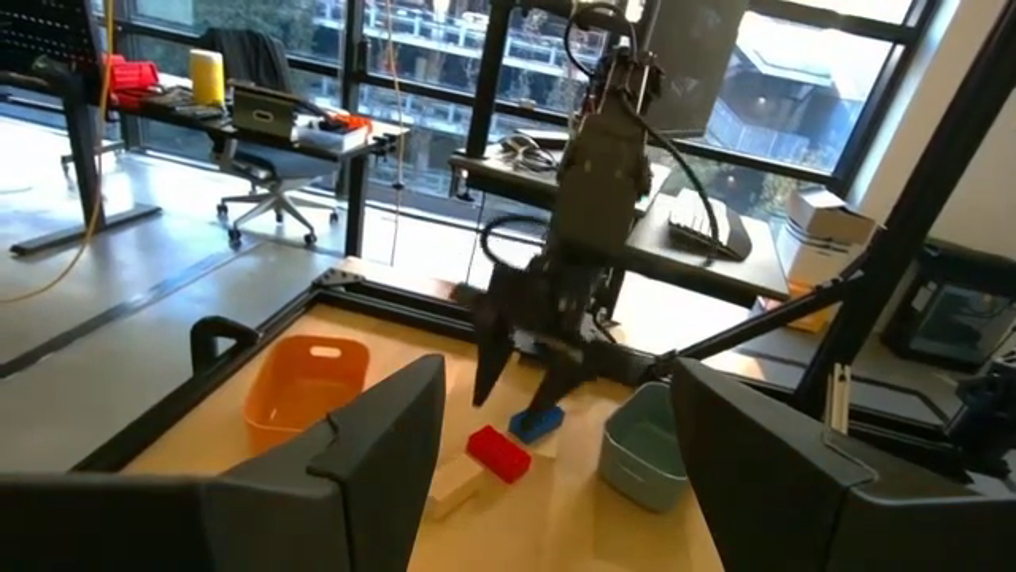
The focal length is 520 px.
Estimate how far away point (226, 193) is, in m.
3.440
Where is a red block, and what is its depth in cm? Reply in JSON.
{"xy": [492, 450], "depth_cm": 54.8}
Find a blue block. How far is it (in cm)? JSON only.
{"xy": [534, 431], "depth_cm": 60.0}
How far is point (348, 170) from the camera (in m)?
2.326
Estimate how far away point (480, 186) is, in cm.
120.7
